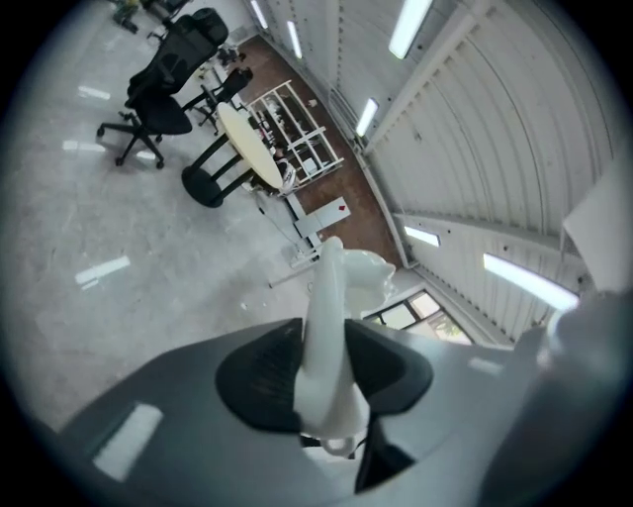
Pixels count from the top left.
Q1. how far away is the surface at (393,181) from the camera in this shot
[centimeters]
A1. Estimated at 310.7 centimeters.

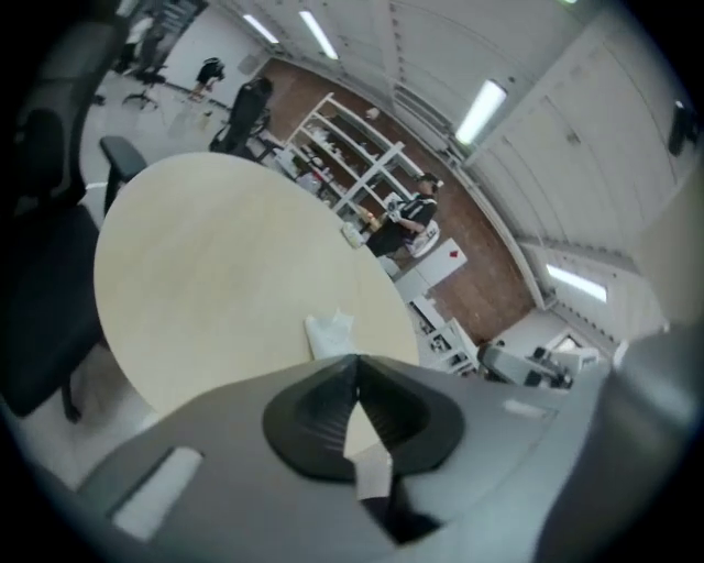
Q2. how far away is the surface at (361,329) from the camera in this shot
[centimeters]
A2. Estimated at 35.8 centimeters.

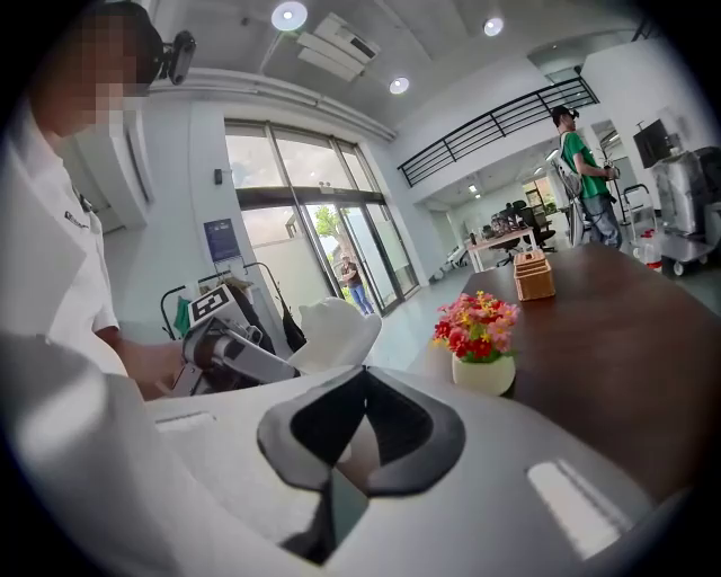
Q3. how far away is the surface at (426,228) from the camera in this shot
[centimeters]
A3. Estimated at 477.3 centimeters.

